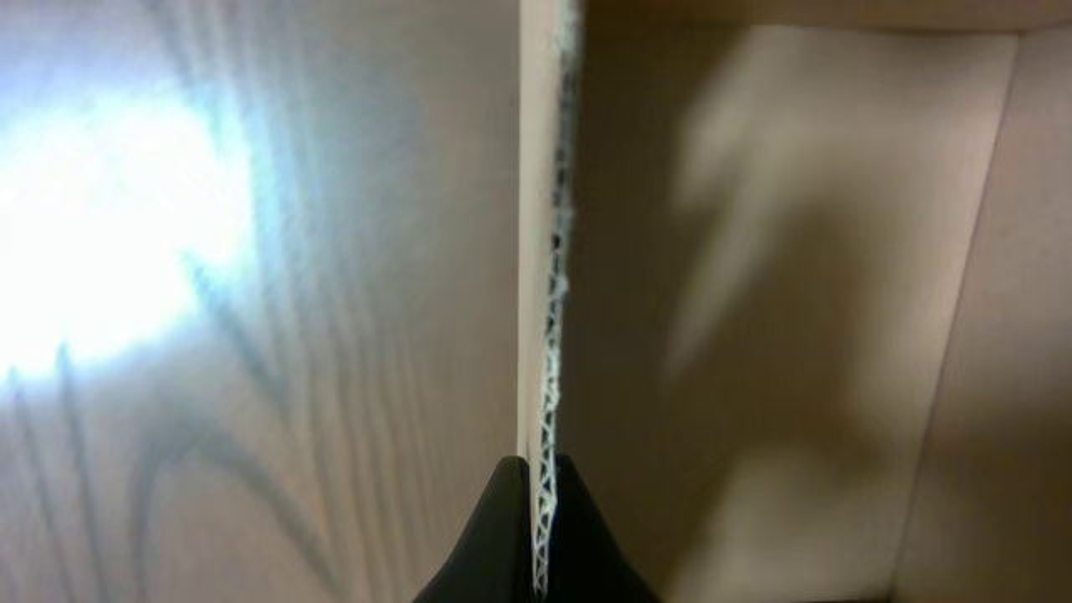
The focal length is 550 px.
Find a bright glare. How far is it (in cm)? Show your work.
Pixel: (124, 190)
Endpoints: (124, 103), (124, 347)
Size in pixels = 347 − 103 = 244 px
Actual size ≈ 8.7 cm
Depth = focal length × actual size ÷ size in pixels = 550 × 8.7 ÷ 244 = 19.6 cm
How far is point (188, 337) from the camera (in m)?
0.202
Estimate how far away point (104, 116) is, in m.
0.186
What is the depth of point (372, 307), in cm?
21.1
